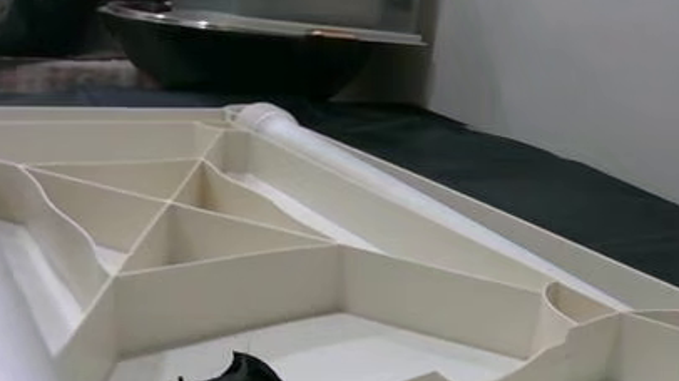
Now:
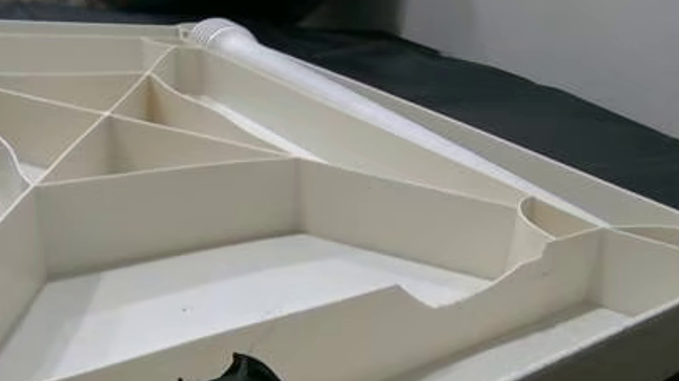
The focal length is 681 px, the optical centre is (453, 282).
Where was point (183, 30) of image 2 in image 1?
[230, 113]
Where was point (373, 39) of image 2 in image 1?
[403, 114]
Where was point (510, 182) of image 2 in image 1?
[535, 266]
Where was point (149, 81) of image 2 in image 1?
[203, 166]
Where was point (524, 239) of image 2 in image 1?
[548, 324]
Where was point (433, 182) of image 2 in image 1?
[464, 264]
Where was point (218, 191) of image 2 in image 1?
[270, 275]
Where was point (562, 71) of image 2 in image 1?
[583, 145]
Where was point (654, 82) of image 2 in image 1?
[671, 158]
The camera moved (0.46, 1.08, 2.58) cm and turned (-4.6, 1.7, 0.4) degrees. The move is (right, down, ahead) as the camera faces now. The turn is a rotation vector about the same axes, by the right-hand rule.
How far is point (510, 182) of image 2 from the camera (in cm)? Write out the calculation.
Same point in image 1: (535, 266)
Lens distortion: small
With the camera's turn undone = (535, 266) rotated by (4.6, -1.7, -0.4) degrees = (515, 211)
Shift in y = 211 - 182 = 29 px
Pixels from centre = 211 - 282 = -71 px
Depth = (focal length * move down - pixels from centre * move ahead) / shift = (681 * 1.08 - (-71) * 2.58) / 29 = (735.48 - (-183.18)) / 29 = 918.66 / 29 = 31.7 cm
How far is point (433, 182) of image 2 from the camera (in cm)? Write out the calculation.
Same point in image 1: (464, 264)
Lens distortion: small
With the camera's turn undone = (464, 264) rotated by (4.6, -1.7, -0.4) degrees = (443, 209)
Shift in y = 209 - 182 = 27 px
Pixels from centre = 209 - 282 = -73 px
Depth = (focal length * move down - pixels from centre * move ahead) / shift = (681 * 1.08 - (-73) * 2.58) / 27 = (735.48 - (-188.34)) / 27 = 923.82 / 27 = 34.2 cm
